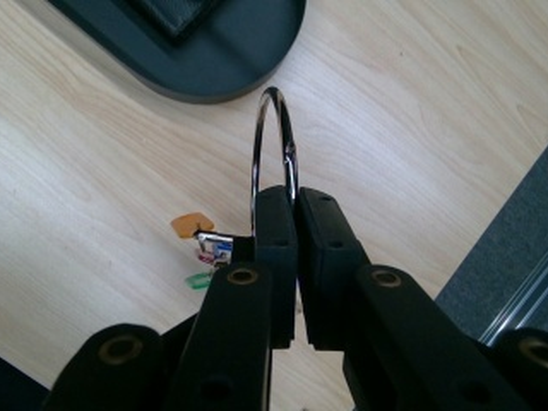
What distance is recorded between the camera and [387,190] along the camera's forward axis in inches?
12.43

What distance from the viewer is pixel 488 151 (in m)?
0.330

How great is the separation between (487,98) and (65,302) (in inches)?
15.17

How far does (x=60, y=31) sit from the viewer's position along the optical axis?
0.885ft

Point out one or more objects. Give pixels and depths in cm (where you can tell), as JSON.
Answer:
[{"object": "black oval tray", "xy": [225, 69], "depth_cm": 28.7}, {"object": "large metal key ring", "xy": [273, 146]}]

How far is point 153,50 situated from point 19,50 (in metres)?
0.097

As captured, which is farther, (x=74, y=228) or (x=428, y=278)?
(x=428, y=278)

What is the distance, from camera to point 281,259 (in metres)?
0.081

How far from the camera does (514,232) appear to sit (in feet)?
3.572

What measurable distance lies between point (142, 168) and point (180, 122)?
46 mm

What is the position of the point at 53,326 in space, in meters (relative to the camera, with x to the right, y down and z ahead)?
(-0.167, 0.092, 0.276)

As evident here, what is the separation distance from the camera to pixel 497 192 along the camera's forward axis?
0.332m

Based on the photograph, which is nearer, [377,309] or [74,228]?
[377,309]

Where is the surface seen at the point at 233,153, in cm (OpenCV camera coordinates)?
(-3.2, -4.1, 29.4)

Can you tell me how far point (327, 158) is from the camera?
306 millimetres

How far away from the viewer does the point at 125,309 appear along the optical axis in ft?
0.932

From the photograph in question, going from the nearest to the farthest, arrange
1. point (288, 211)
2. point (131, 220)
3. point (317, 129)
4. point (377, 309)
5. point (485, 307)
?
1. point (377, 309)
2. point (288, 211)
3. point (131, 220)
4. point (317, 129)
5. point (485, 307)

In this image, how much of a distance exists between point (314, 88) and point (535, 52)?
0.204 m
